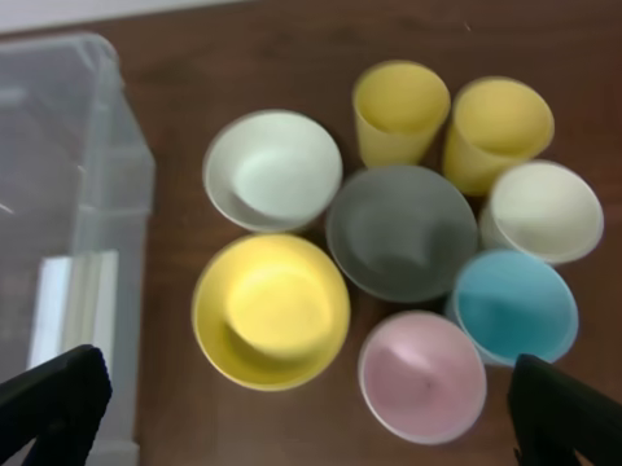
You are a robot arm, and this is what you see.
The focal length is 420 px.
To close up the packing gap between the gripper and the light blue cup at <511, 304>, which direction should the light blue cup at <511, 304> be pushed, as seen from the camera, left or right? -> left
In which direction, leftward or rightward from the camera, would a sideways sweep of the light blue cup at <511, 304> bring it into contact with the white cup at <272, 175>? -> leftward
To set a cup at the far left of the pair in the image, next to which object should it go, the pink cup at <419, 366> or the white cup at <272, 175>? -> the white cup
